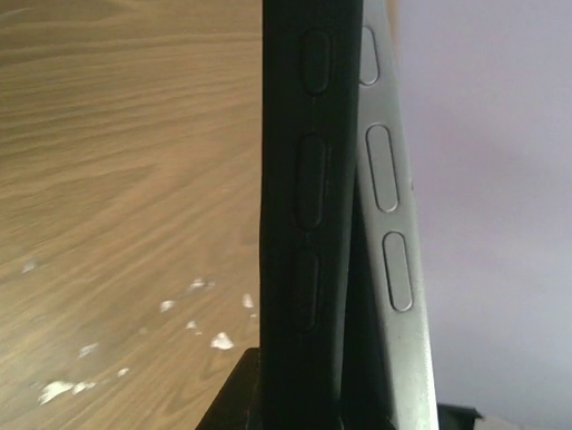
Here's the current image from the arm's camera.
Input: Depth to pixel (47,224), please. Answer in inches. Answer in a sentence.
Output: Looking through the camera, pixel (47,224) is about 6.7 in away.
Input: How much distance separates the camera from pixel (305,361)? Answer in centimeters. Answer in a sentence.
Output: Pixel (305,361) has a depth from the camera of 5.9 cm.
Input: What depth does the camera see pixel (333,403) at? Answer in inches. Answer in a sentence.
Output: The distance between the lens and pixel (333,403) is 2.4 in.
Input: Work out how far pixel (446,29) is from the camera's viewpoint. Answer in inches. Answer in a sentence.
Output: From the lens, pixel (446,29) is about 22.9 in away.
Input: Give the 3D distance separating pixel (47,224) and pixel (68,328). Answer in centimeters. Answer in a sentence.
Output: From pixel (47,224) to pixel (68,328) it is 4.5 cm.
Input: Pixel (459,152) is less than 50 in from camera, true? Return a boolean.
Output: true
